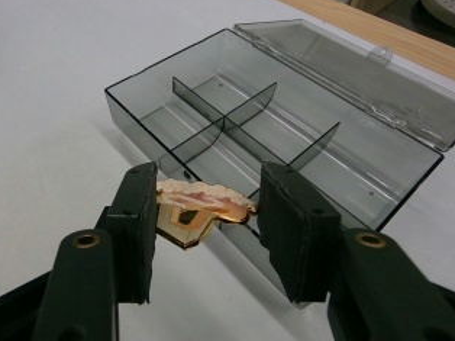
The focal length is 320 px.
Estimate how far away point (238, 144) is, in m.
0.238
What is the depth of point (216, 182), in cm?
22.7
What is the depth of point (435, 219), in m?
0.211
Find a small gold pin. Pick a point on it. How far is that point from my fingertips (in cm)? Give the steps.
Where the fingertips would meet: pixel (207, 185), depth ~ 11.2 cm
Small gold pin: pixel (199, 203), depth ~ 9.5 cm
Forward = object depth - fingertip depth = 9.5 - 11.2 = -1.7 cm
Right of the fingertips ~ -0.4 cm
Down from the fingertips ~ 0.5 cm
Straight-line distance = sqrt(forward**2 + right**2 + down**2) = sqrt((-1.7)**2 + (-0.4)**2 + 0.5**2) = 1.8 cm
